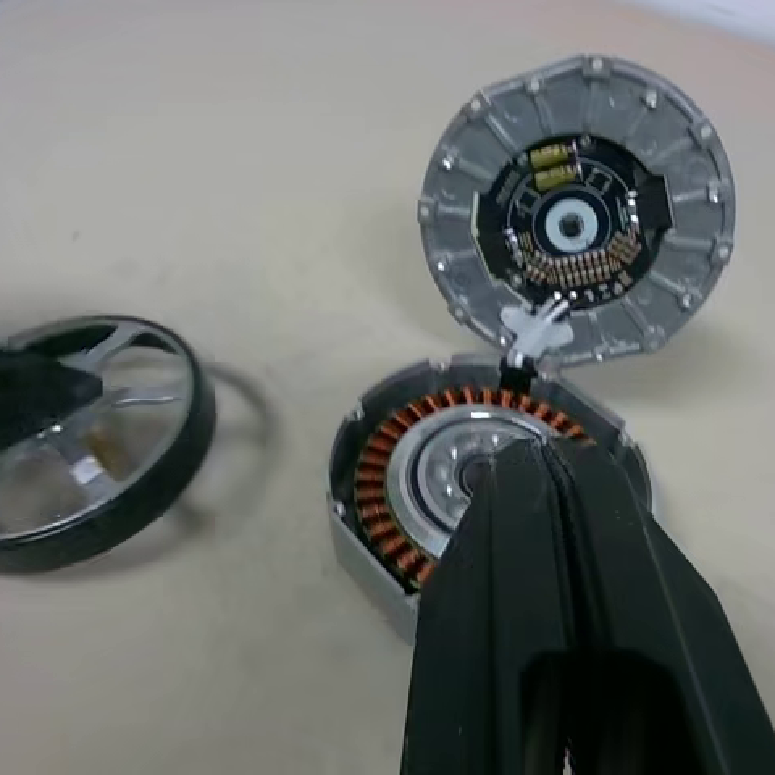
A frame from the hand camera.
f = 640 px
[request] How much is the width of the lid? Tell me briefly.
[reply] Roughly 9.0 centimetres.
